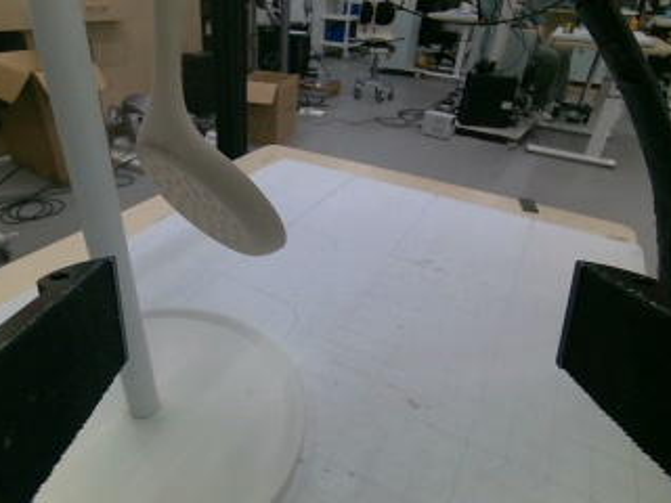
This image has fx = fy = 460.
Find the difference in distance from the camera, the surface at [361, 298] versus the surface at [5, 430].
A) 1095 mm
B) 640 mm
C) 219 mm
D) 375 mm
D) 375 mm

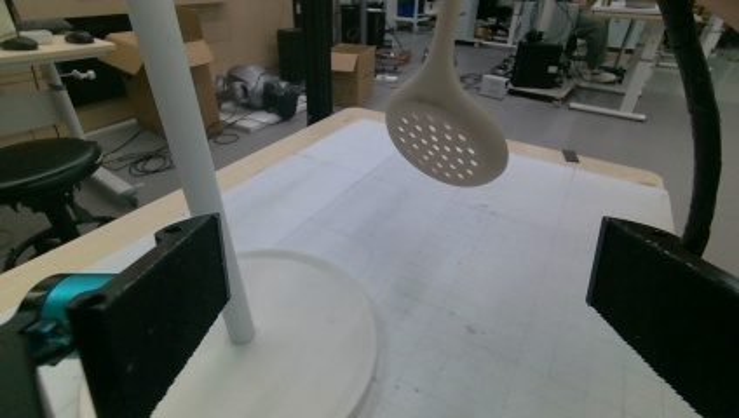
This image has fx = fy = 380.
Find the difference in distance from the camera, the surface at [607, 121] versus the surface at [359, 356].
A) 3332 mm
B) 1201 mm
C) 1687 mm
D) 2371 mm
D) 2371 mm

